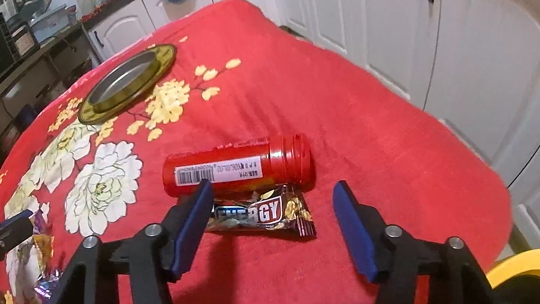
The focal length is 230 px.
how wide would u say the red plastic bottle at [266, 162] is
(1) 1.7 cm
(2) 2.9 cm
2
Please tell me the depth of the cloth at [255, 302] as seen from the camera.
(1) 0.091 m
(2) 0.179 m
1
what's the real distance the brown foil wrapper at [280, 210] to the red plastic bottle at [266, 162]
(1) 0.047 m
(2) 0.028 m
2
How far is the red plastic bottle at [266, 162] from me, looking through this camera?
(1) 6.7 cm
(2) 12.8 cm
2
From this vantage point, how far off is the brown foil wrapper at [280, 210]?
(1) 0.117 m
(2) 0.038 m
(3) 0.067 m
1
